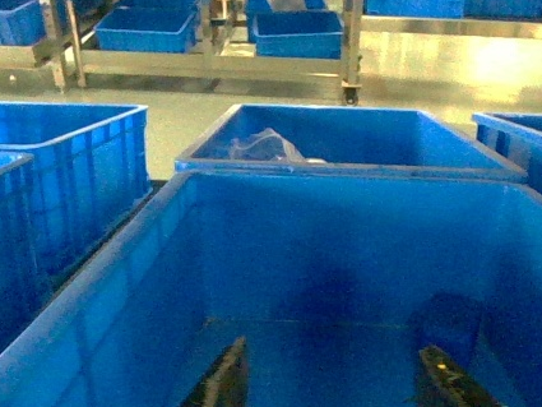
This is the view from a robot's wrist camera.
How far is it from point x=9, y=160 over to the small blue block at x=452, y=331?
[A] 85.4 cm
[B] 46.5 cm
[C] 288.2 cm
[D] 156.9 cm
[B] 46.5 cm
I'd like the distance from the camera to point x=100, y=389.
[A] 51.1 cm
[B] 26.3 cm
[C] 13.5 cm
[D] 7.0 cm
[B] 26.3 cm
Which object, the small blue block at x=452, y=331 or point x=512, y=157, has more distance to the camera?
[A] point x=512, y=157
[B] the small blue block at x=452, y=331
[A] point x=512, y=157
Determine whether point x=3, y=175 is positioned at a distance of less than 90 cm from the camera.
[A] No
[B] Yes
[B] Yes
